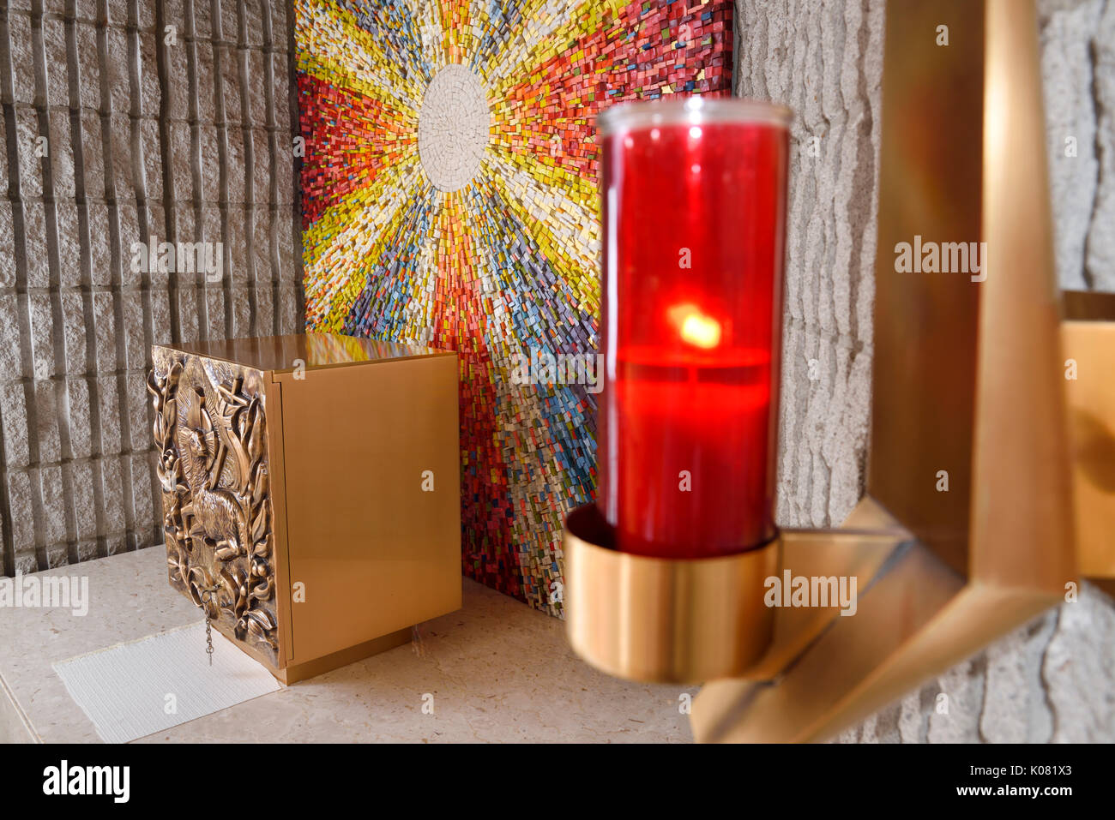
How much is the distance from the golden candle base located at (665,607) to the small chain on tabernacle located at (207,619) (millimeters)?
845
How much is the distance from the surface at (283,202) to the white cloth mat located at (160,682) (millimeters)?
744
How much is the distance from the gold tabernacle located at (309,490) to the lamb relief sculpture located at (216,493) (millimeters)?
127
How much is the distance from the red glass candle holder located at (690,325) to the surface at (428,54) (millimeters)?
929
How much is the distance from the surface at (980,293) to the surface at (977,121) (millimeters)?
78
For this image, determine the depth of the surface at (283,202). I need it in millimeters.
1554
